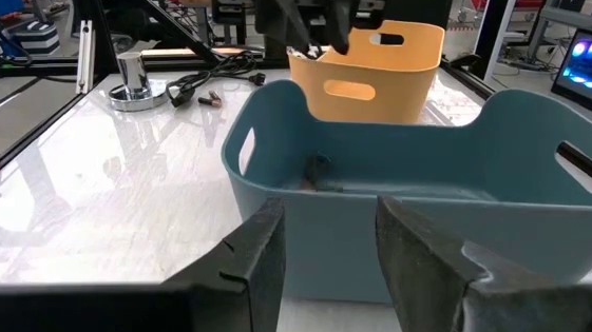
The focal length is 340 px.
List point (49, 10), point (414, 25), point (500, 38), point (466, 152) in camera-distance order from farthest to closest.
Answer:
point (49, 10) > point (500, 38) > point (414, 25) > point (466, 152)

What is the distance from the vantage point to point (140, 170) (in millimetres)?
416

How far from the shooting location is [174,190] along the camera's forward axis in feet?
1.261

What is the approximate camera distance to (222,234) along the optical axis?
1.074 feet

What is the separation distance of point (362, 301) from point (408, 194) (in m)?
0.148

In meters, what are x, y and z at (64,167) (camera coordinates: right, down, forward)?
(-0.284, 0.001, 0.423)

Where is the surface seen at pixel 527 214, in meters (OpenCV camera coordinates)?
(0.120, 0.025, 0.175)

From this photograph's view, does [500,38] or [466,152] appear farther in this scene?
[500,38]

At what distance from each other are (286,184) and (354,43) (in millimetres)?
308

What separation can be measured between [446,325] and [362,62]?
544 mm

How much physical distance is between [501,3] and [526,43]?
5.363 ft

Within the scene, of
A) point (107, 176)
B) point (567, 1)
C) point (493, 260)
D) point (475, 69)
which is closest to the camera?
point (493, 260)

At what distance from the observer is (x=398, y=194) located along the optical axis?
1.193 feet

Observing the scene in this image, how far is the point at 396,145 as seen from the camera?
35.3 centimetres

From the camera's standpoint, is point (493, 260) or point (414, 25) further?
point (414, 25)

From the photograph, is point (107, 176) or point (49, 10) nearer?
point (107, 176)

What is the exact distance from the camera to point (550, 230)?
18.3 centimetres

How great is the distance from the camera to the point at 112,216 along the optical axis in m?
0.350

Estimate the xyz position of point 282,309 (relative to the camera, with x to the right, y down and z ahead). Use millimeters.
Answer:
(-10, 109, 263)

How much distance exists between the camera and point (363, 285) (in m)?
0.234

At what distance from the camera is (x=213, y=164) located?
0.425 metres

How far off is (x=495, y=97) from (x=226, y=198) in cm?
28.7

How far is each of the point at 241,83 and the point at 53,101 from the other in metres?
0.322
